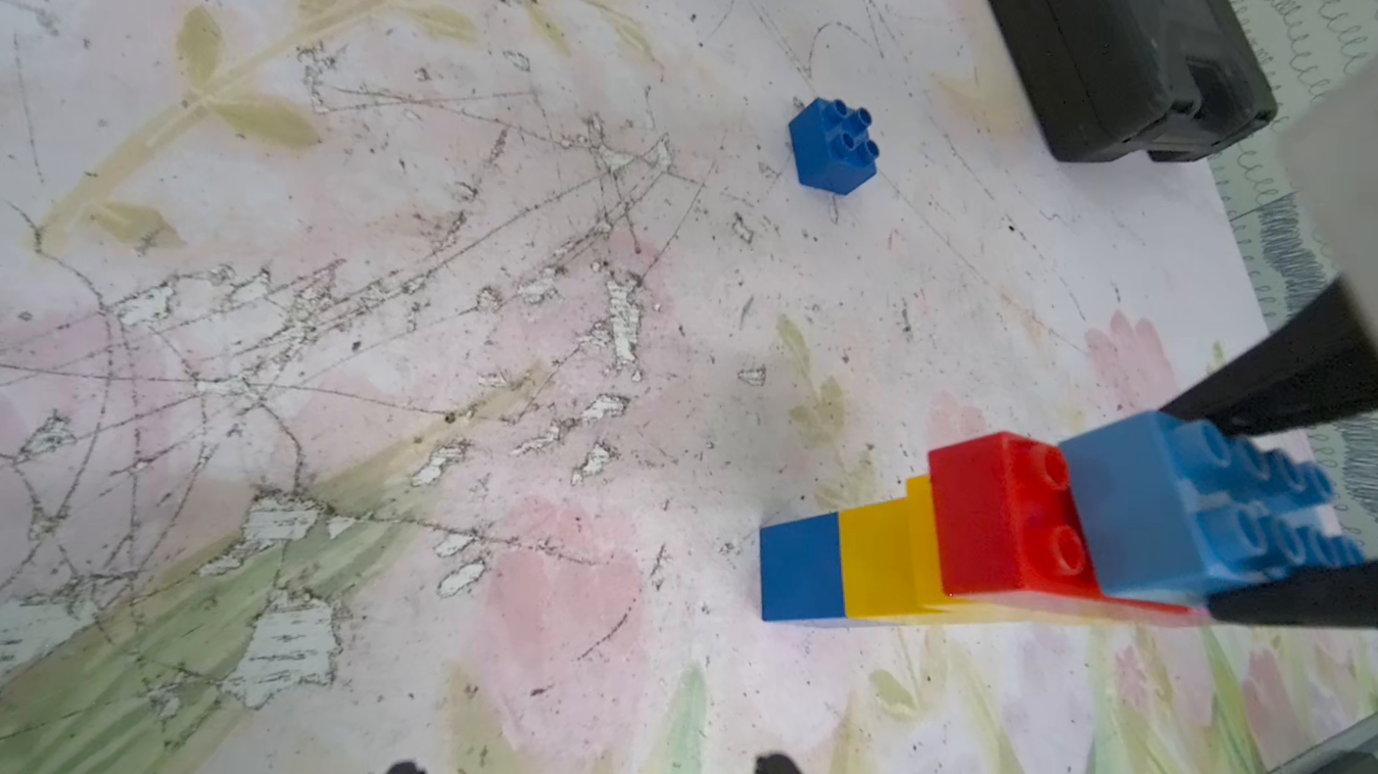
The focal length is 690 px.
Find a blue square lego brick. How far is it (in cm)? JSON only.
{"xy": [1194, 505], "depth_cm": 13.2}
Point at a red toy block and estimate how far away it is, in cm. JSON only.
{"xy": [1004, 505], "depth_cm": 14.6}
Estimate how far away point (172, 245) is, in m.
0.186
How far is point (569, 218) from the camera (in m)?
0.253
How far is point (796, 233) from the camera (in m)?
0.312
